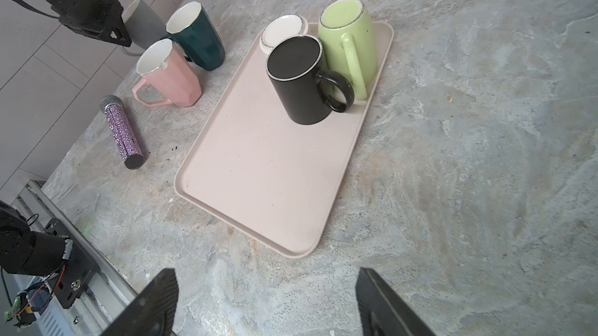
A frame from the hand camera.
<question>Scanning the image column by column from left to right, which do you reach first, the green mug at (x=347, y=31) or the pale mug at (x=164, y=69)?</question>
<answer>the pale mug</answer>
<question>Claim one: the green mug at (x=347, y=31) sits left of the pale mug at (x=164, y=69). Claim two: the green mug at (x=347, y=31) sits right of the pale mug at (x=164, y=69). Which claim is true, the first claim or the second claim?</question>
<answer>the second claim</answer>
